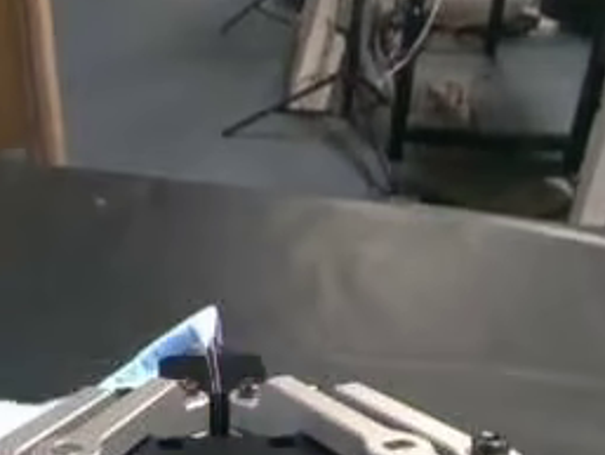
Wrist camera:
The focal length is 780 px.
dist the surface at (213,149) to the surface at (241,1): 1.6 m
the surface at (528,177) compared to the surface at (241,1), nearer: the surface at (528,177)
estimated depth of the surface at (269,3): 3.6 m
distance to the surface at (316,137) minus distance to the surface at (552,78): -0.6 m
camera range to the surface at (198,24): 3.3 m
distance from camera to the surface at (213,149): 2.3 m
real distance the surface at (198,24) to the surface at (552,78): 1.4 m
